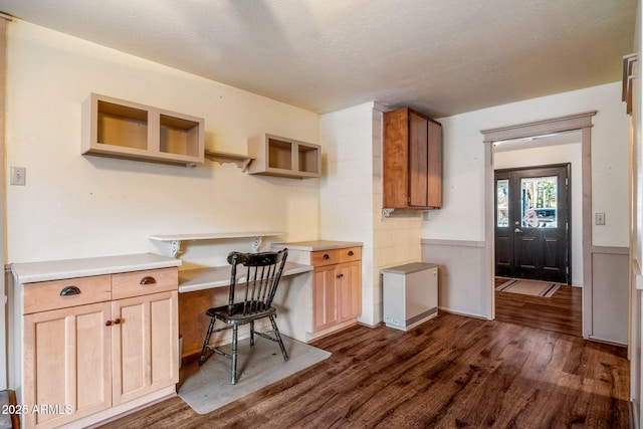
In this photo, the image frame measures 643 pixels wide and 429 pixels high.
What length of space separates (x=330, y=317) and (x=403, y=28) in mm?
2440

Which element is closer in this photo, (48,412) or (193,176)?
(48,412)

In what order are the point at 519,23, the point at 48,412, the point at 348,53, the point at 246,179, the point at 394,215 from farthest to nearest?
the point at 394,215, the point at 246,179, the point at 348,53, the point at 519,23, the point at 48,412

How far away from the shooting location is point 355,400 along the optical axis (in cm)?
213

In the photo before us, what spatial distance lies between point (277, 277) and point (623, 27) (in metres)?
2.84

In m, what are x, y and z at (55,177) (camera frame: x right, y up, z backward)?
(-1.69, 0.24, -2.17)

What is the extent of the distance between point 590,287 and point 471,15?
265 cm

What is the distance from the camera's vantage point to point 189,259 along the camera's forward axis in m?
2.78

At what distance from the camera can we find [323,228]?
392 centimetres

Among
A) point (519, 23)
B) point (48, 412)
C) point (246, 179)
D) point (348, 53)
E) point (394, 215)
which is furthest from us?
point (394, 215)

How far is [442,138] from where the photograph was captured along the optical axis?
4094mm

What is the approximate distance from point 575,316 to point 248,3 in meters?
4.38

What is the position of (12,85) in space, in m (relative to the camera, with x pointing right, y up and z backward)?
(-1.85, 0.77, -2.04)

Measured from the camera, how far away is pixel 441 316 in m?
3.85

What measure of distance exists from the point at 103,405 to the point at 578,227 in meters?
6.39

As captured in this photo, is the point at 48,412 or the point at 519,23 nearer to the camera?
the point at 48,412

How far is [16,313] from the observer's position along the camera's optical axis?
1900 mm

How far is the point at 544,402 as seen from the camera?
2100 mm

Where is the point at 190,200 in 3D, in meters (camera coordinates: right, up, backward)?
(-1.08, 0.12, -2.80)

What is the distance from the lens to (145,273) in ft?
6.56

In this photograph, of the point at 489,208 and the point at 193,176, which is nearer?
the point at 193,176

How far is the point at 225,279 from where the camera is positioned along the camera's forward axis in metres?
2.40

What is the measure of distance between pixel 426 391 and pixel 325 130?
2.80 metres
